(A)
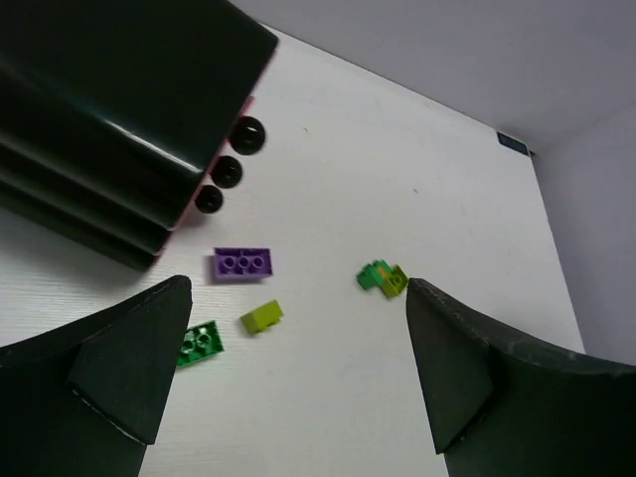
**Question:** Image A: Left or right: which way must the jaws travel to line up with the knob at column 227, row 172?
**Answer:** Left

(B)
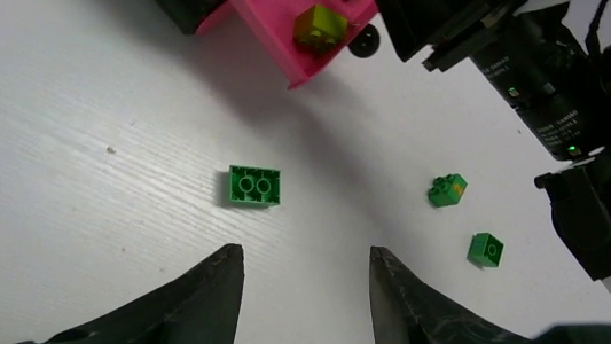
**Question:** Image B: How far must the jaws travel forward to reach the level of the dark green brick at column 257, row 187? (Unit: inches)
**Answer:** 7.1 inches

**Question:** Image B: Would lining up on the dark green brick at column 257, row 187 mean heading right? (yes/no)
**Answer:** No

